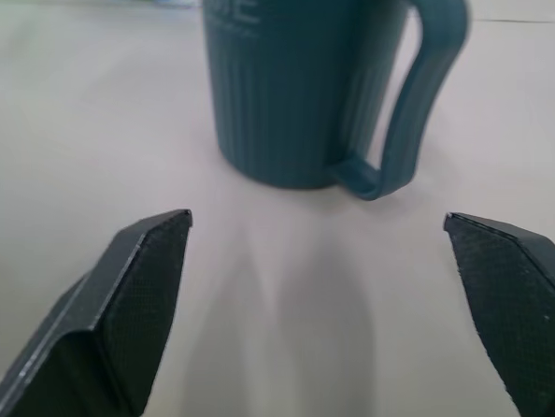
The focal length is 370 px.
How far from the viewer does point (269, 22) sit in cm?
11.9

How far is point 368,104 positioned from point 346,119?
11 mm

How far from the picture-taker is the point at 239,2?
12.0 centimetres

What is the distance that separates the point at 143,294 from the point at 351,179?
0.327ft

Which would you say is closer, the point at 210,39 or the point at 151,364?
the point at 151,364

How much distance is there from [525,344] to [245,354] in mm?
79

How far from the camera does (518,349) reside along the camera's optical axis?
7.1 centimetres

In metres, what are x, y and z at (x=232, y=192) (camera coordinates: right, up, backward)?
(-0.021, 0.008, -0.172)

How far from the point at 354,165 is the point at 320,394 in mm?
86

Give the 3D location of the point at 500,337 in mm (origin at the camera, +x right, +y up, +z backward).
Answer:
(46, -27, -76)

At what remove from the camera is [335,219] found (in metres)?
0.161

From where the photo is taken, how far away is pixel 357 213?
6.40 inches

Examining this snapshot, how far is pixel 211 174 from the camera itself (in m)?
0.179

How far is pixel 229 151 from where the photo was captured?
0.169m

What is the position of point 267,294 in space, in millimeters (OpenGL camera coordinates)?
(-4, -31, -134)

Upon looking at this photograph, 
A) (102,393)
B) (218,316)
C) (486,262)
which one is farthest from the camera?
(218,316)

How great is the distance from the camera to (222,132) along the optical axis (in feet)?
0.548

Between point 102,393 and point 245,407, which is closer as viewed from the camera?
point 102,393

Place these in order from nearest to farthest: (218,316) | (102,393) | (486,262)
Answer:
(102,393), (486,262), (218,316)

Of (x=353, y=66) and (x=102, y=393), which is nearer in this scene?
(x=102, y=393)

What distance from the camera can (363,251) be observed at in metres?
0.147

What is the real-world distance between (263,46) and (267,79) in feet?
0.039
